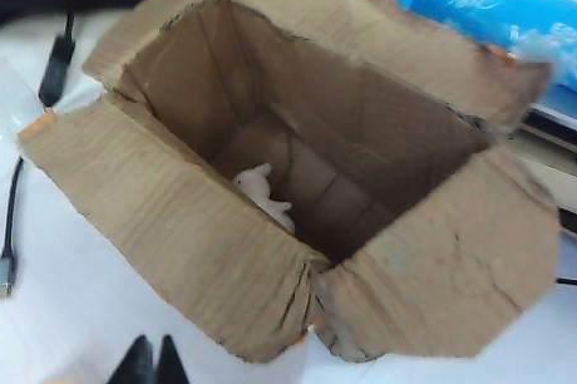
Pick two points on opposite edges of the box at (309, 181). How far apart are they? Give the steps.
Actual span ≈ 20.4 cm
Opposite edges: (191, 320), (442, 26)
Span in pixels = √((442 - 191)² + (320 - 26)²) = 387 px
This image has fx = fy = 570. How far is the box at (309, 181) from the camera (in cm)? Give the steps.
Distance from the camera = focal length × actual span / span in pixels = 570 × 20.4 / 387 = 30.0 cm
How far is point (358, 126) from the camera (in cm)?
34.3
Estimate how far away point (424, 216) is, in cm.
24.6
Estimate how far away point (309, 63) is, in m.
0.343
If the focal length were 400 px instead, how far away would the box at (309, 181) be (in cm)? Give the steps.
Distance from the camera = focal length × actual span / span in pixels = 400 × 20.4 / 387 = 21.1 cm
